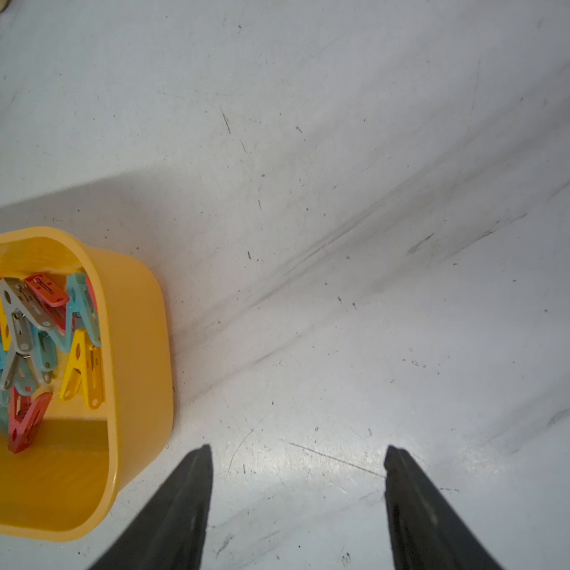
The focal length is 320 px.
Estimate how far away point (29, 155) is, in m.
0.272
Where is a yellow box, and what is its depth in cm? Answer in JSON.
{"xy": [42, 493], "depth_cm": 21.7}
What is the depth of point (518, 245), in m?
0.167
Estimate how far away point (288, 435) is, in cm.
20.5
